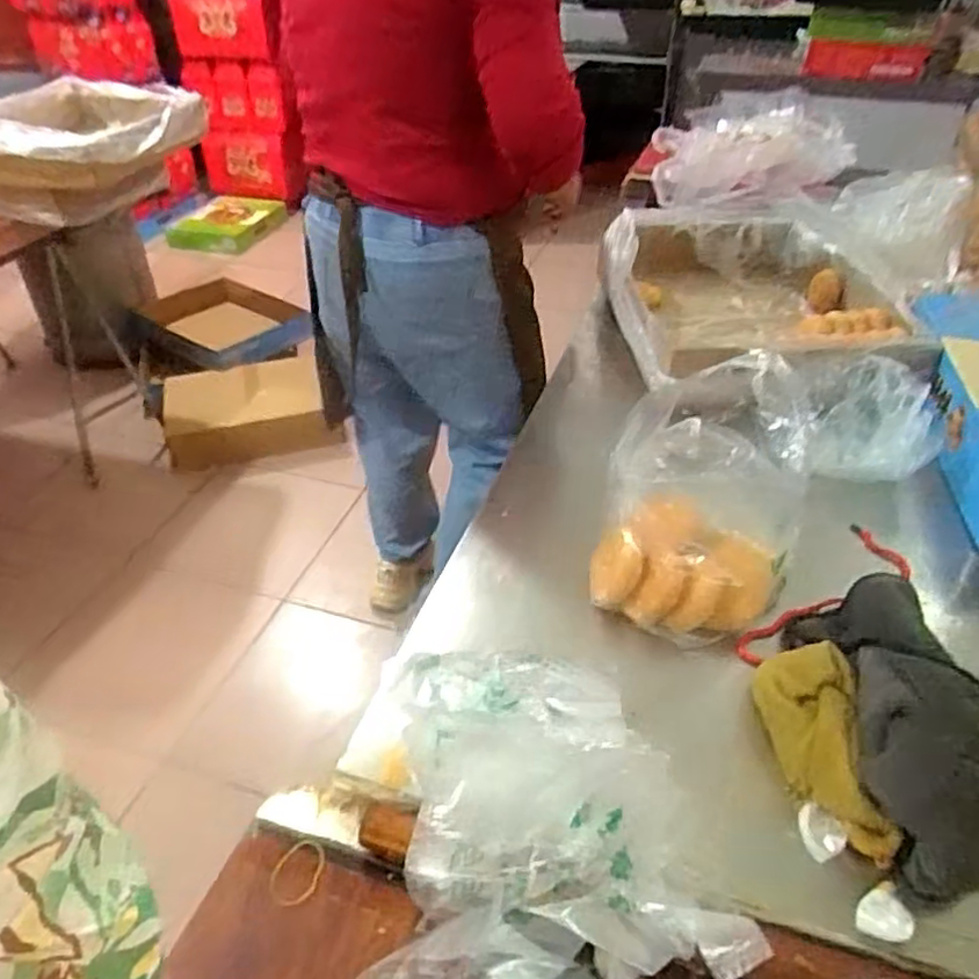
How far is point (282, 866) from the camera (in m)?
0.52
